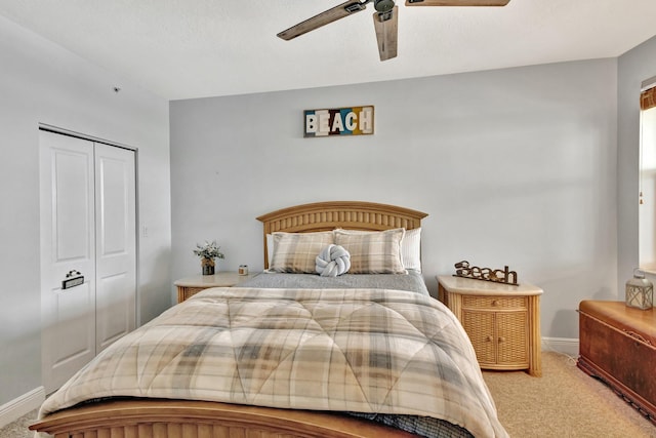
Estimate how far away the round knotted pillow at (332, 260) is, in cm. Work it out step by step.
Opposite edges: (315, 260), (350, 260)
Real span ≈ 28.3 cm
Span in the image = 350 − 315 = 35 px
Focal length ≈ 320 px
Distance from the camera = focal length × real span / span in the image = 320 × 28.3 / 35 = 258.7 cm
